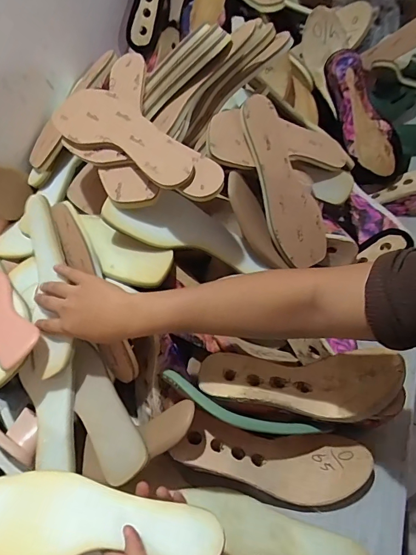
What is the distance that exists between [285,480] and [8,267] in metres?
0.51

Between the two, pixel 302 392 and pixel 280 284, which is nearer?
pixel 280 284

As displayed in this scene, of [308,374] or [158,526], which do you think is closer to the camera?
[158,526]

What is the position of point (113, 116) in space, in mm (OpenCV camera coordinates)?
(-120, -203, 511)

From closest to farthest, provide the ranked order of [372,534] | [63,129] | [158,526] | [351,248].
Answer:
[158,526] → [372,534] → [63,129] → [351,248]

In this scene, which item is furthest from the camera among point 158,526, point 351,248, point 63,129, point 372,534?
point 351,248

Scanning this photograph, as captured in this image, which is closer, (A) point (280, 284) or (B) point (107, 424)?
(A) point (280, 284)

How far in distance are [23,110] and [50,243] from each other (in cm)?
28.3

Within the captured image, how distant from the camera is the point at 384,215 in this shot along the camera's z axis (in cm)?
68.9

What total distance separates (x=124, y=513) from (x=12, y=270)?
0.41 m

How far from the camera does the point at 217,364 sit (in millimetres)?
511

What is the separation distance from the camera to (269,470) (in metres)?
0.49

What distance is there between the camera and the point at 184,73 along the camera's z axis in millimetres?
531

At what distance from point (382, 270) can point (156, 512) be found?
12.06 inches

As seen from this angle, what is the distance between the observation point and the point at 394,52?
0.87 metres

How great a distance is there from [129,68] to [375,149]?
1.428 feet

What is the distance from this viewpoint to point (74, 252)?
508mm

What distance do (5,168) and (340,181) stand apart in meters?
0.52

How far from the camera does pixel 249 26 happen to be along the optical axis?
503 millimetres

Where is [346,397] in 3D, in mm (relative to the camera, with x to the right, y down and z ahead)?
(163, 142, 477)

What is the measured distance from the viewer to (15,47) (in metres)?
0.62

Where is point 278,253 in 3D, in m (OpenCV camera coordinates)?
(0.097, -0.034, 0.559)

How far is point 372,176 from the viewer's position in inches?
29.52
